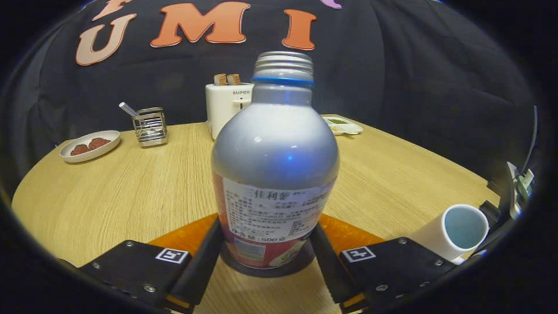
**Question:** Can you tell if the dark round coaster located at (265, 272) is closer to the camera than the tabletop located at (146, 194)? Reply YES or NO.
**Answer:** YES

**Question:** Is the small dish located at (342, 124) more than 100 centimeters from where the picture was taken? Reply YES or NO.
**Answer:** NO

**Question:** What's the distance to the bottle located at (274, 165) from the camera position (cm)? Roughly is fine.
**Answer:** 8 centimeters

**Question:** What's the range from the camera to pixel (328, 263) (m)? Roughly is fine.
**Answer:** 0.08 meters

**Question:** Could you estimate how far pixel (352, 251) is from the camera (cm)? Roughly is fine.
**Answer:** 8 centimeters

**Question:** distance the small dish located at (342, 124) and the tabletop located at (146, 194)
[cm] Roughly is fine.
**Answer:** 53 centimeters

